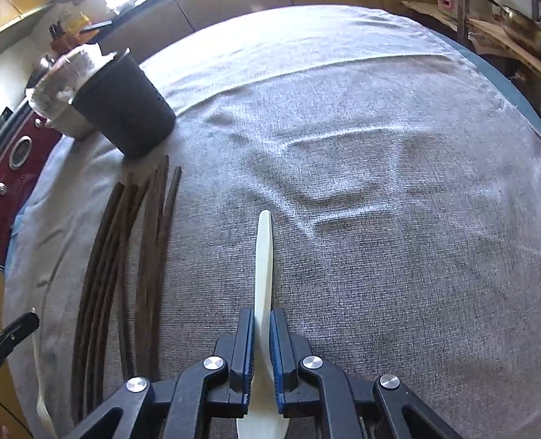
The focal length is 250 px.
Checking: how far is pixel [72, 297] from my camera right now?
18.0 cm.
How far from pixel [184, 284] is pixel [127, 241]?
7.7 cm.
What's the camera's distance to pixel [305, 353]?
8.3 cm.
